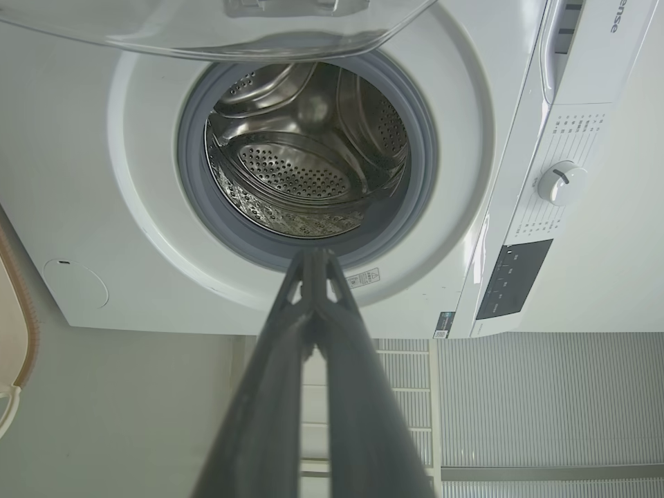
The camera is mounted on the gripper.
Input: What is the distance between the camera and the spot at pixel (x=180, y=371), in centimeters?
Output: Approximately 114.7 cm
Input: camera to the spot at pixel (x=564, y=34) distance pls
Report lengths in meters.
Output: Approximately 0.352 m
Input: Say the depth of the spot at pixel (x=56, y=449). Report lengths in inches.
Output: Approximately 24.8 in
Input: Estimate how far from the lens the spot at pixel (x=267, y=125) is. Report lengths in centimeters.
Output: Approximately 79.5 cm
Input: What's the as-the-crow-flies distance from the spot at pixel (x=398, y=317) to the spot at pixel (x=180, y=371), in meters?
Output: Approximately 0.897 m
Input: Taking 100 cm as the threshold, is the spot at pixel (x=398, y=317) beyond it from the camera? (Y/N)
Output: N
